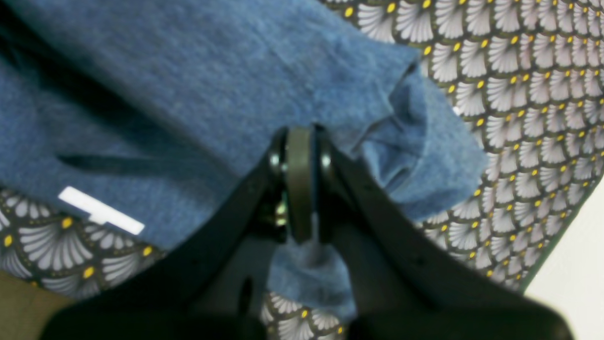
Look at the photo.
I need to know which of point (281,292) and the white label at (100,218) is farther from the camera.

Probably point (281,292).

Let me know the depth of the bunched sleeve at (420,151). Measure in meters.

Roughly 0.136 m from the viewpoint.

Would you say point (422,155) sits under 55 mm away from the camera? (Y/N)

N

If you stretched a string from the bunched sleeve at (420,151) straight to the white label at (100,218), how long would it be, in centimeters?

Close to 16.3 cm.

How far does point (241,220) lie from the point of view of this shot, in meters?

The camera is 0.072 m from point (241,220).

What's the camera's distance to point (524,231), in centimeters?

Roughly 26.3 cm.

